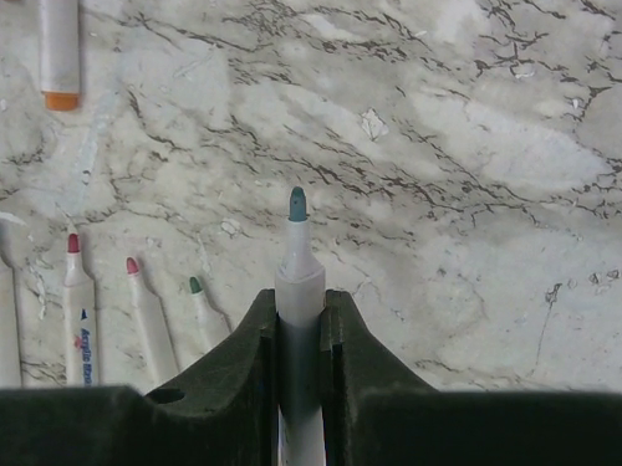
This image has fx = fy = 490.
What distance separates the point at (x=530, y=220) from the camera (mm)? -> 185 mm
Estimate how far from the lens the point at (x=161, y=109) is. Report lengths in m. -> 0.187 m
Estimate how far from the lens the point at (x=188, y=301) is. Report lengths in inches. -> 8.2 in
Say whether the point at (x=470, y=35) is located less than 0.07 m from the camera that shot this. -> Nope
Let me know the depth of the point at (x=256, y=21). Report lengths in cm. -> 17.5 cm
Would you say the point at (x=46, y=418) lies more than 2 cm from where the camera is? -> Yep
